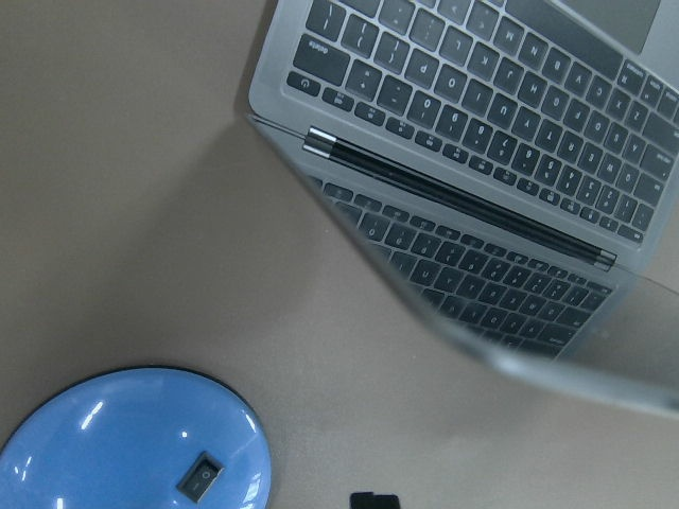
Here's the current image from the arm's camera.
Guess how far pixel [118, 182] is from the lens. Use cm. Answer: 24.0 cm
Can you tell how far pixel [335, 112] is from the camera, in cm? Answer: 26.7 cm
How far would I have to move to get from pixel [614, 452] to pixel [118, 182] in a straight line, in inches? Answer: 17.2 in
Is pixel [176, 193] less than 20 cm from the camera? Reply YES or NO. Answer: NO
